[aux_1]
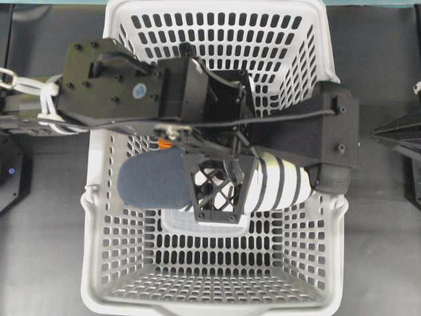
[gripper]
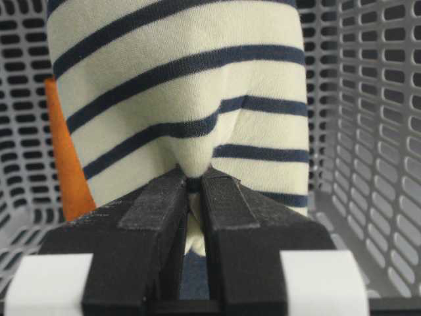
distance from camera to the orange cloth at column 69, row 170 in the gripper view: 35.1 cm
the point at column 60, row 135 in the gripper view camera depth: 34.5 cm
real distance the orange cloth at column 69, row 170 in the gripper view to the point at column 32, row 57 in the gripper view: 10.5 cm
